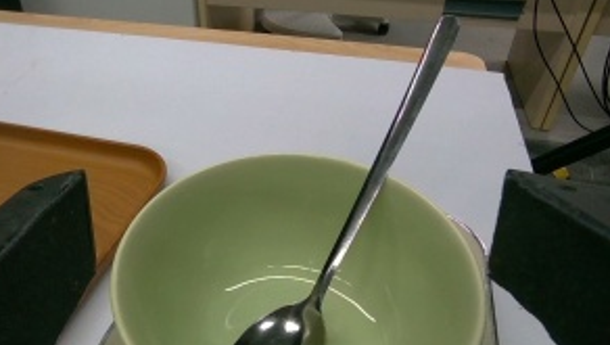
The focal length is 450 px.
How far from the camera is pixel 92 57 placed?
438mm

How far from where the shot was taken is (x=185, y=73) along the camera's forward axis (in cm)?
41.5

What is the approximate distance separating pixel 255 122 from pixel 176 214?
179 millimetres

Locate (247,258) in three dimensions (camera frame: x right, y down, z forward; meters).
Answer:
(-0.027, 0.039, 0.206)

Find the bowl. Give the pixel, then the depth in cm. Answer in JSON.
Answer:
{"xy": [301, 255], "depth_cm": 21.2}

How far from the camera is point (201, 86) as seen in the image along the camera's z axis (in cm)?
39.5

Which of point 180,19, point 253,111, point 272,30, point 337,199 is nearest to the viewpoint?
point 337,199

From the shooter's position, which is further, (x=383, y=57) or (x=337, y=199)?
(x=383, y=57)

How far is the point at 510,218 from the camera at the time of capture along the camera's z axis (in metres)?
0.093

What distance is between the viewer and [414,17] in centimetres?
140.4

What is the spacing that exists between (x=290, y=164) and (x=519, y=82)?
1.718 metres

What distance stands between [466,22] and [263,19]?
923mm

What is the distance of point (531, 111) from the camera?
1566 millimetres

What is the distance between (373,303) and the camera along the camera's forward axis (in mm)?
195

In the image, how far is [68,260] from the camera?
7.8 centimetres

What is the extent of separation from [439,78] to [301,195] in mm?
267

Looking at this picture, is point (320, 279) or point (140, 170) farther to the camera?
point (140, 170)

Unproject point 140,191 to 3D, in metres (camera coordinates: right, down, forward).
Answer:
(-0.102, 0.012, 0.272)
